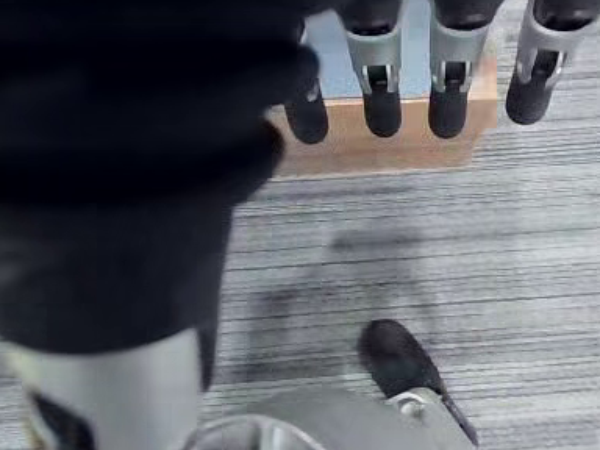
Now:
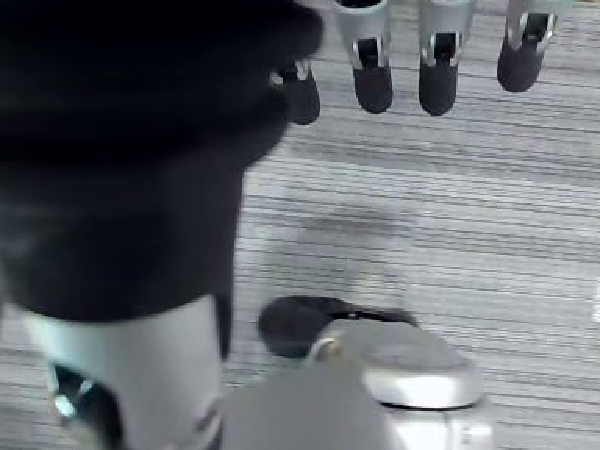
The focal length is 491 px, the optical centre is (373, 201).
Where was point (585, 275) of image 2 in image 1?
out of view
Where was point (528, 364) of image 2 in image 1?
out of view
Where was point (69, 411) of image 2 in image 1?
on the gripper
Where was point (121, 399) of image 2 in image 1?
on the gripper
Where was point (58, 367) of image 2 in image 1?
on the gripper
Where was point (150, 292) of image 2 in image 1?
on the gripper
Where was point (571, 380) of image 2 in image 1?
out of view
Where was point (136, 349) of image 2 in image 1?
on the gripper
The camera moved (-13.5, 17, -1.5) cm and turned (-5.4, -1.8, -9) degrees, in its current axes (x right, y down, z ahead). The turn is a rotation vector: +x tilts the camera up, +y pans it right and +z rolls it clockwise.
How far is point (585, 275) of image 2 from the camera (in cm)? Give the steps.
Match in image 1: out of view, so can't triangulate
Depth ≈ 57.2 cm
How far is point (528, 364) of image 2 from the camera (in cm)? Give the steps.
Match in image 1: out of view, so can't triangulate
Depth ≈ 55.3 cm
